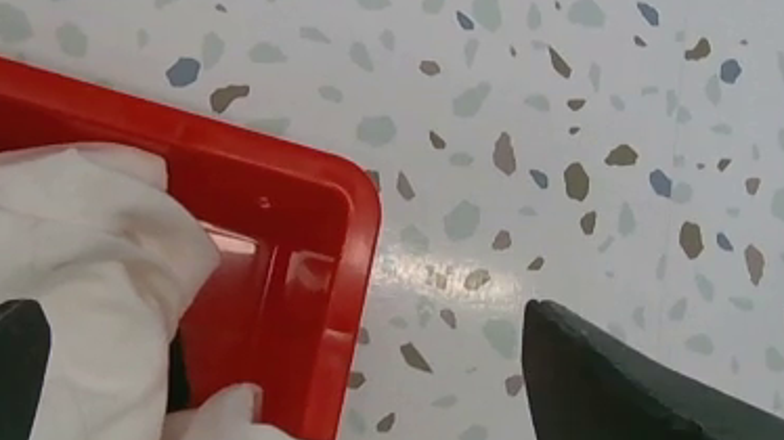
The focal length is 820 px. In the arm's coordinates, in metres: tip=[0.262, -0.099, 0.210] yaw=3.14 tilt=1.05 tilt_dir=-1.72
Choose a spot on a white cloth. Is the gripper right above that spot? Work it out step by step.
White cloth: at (72, 229)
Spot straight below the gripper: (179, 330)
Offset right in the image ≈ -0.041 m
Offset up in the image ≈ 0.031 m
Image right, in the arm's axes = (cos(yaw), sin(yaw)) = (cos(3.14), sin(3.14)) = (-1.000, 0.002)
Image up, in the arm's axes = (-sin(yaw), cos(yaw)) = (-0.002, -1.000)
Move = offset right × image right + offset up × image up = -0.041 × (-1.000, 0.002) + 0.031 × (-0.002, -1.000) = (0.041, -0.031) m
New position = tip + move = (0.262, -0.099) + (0.041, -0.031) = (0.303, -0.130) m
Length of the move = √(0.041² + (-0.031)²) = 0.051 m
Lined up (within 0.02 m)? 0.051 ≥ 0.02, so no
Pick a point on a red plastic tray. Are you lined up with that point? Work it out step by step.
Red plastic tray: at (292, 210)
Spot straight below the gripper: (179, 330)
Offset right in the image ≈ 0.037 m
Offset up in the image ≈ 0.044 m
Image right, in the arm's axes = (cos(yaw), sin(yaw)) = (cos(3.14), sin(3.14)) = (-1.000, 0.002)
Image up, in the arm's axes = (-sin(yaw), cos(yaw)) = (-0.002, -1.000)
Move = offset right × image right + offset up × image up = 0.037 × (-1.000, 0.002) + 0.044 × (-0.002, -1.000) = (-0.037, -0.044) m
New position = tip + move = (0.262, -0.099) + (-0.037, -0.044) = (0.225, -0.143) m
Length of the move = √((-0.037)² + (-0.044)²) = 0.057 m
Lined up (within 0.02 m)? 0.057 ≥ 0.02, so no
